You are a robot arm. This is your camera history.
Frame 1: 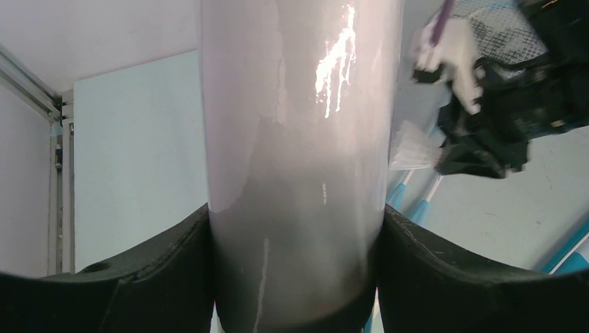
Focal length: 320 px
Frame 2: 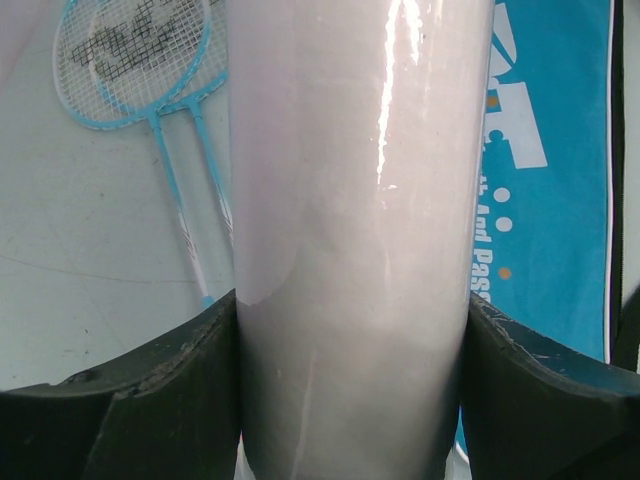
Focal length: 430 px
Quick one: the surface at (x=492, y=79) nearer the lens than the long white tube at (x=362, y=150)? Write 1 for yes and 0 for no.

0

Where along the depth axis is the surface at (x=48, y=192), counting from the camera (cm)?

45.9 cm

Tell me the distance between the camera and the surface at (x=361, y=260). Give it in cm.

9.1 cm

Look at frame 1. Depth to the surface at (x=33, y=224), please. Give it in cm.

45.0 cm

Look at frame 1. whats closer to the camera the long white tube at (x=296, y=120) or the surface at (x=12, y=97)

the long white tube at (x=296, y=120)

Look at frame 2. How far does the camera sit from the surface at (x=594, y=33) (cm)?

33.8 cm

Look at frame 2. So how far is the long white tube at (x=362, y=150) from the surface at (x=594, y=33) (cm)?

36.9 cm

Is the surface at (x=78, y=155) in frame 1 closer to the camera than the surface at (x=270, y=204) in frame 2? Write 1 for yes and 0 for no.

0

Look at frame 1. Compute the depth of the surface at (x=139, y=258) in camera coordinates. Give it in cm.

8.1 cm

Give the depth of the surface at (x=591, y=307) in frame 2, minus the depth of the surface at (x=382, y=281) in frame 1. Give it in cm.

15.4 cm

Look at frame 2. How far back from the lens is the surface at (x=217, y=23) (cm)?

46.5 cm

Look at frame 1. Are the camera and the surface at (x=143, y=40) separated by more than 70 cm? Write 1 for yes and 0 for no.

0

